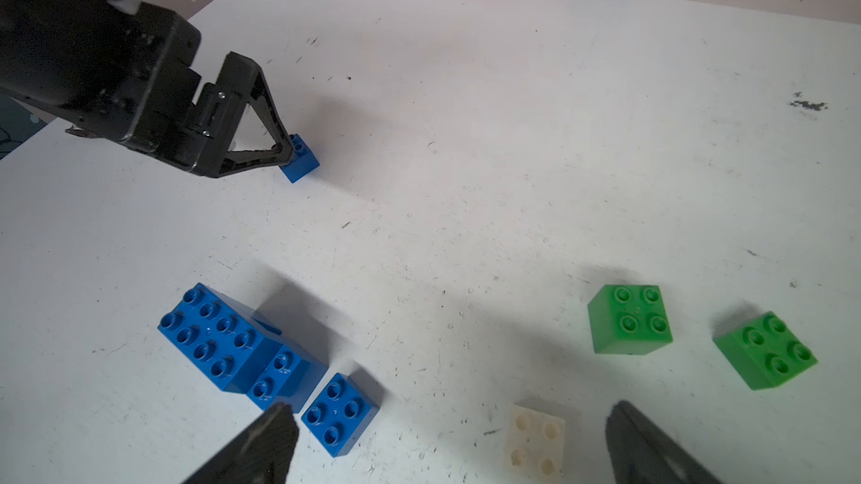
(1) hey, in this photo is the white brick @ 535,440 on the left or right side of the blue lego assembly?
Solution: right
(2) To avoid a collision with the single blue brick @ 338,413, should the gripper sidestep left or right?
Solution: right
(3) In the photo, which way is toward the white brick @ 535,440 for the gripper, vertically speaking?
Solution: down
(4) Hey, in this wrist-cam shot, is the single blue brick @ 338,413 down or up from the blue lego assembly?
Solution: down
